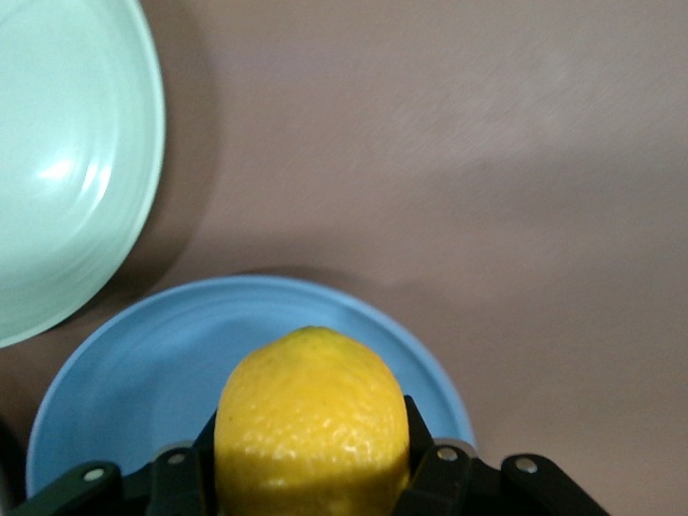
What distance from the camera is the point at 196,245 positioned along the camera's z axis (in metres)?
0.188

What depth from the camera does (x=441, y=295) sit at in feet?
0.637

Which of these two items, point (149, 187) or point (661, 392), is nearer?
point (149, 187)

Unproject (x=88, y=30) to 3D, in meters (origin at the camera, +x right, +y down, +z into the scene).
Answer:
(-0.104, -0.093, 0.166)

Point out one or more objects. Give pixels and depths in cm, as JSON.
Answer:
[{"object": "lemon", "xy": [312, 414], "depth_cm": 11.0}, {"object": "blue plate", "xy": [151, 371], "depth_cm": 19.0}]

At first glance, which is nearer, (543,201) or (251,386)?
(251,386)

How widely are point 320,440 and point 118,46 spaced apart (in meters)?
0.168

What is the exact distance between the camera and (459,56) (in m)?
0.178

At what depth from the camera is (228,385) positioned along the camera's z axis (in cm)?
12.7

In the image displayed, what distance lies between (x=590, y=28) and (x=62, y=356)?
0.281 metres

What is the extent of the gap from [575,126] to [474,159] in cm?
4.7

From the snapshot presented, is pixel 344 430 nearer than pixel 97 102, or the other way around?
pixel 344 430

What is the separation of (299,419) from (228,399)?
0.025 m

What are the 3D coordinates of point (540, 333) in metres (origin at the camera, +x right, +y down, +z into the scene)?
(0.093, 0.035, 0.198)

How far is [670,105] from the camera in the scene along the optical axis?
0.183 m

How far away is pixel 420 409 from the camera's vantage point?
0.623 ft

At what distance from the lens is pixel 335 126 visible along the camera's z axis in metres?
0.181

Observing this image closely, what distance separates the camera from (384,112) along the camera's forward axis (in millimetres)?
180
